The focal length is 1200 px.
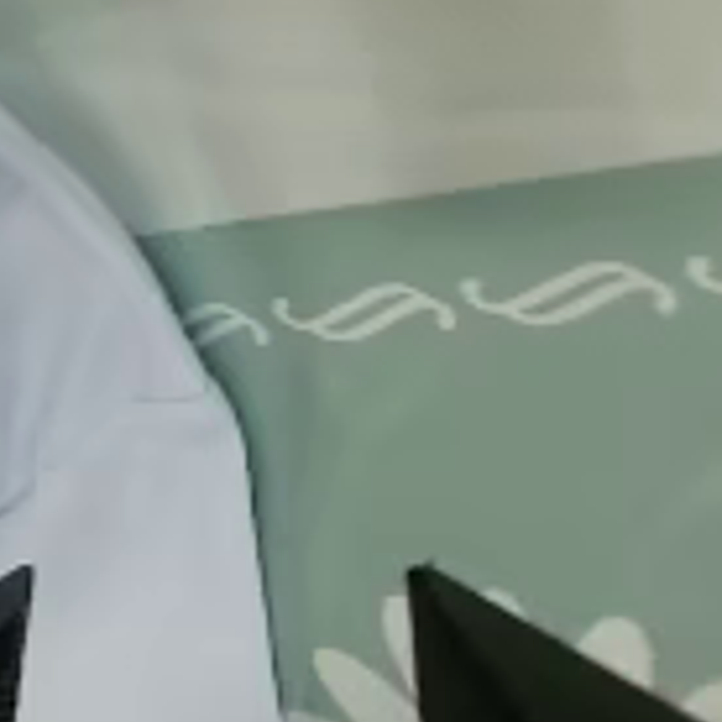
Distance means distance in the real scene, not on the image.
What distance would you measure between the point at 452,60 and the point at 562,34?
1.7 centimetres

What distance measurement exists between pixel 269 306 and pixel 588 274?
5.7 cm

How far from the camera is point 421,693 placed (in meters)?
0.190

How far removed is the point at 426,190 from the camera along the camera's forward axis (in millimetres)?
195

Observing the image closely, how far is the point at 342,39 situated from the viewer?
0.191 meters

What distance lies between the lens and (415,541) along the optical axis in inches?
8.65

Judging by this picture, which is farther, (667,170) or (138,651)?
(138,651)

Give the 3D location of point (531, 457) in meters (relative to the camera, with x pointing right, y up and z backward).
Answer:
(0.028, -0.016, -0.204)

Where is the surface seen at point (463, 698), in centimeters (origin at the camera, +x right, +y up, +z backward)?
(1.4, -4.7, -17.1)

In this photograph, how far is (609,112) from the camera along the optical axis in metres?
0.180

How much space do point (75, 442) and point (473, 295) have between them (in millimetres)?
95

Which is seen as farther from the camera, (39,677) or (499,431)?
(39,677)

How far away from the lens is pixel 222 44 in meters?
0.199

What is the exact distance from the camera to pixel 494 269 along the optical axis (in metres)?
0.195

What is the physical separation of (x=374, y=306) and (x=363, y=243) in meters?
0.011

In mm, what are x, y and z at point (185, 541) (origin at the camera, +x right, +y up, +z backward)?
(-36, -37, -243)

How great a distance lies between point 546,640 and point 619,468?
0.041 meters

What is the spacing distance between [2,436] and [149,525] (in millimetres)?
39

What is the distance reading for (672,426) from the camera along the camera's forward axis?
192 millimetres

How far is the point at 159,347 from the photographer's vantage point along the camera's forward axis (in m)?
0.226
